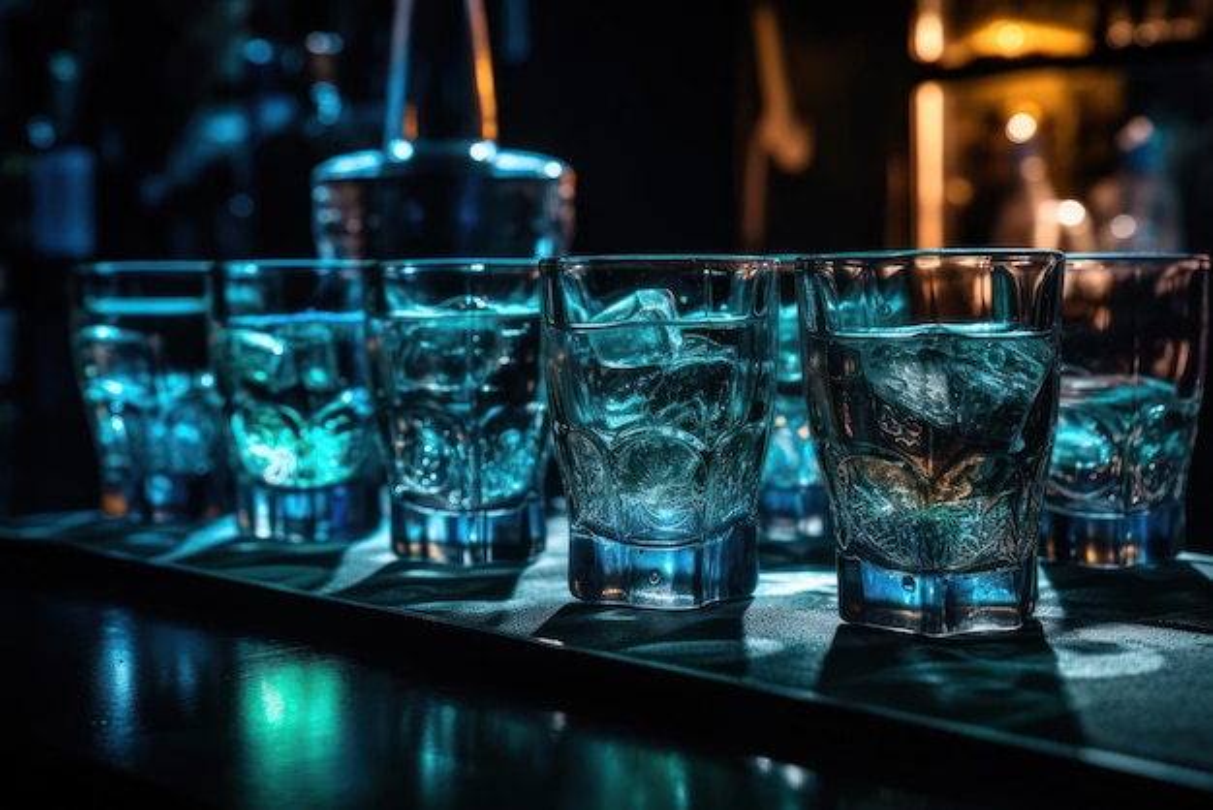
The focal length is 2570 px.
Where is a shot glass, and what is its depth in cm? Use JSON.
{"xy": [933, 427], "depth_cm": 63.5}
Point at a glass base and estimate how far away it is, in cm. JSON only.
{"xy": [936, 597], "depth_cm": 63.5}
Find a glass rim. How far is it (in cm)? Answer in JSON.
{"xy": [929, 254], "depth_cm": 63.3}
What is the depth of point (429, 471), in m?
0.76
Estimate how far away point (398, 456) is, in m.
0.77
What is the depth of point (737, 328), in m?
0.67
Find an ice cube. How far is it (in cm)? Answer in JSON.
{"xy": [638, 330], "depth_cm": 66.9}
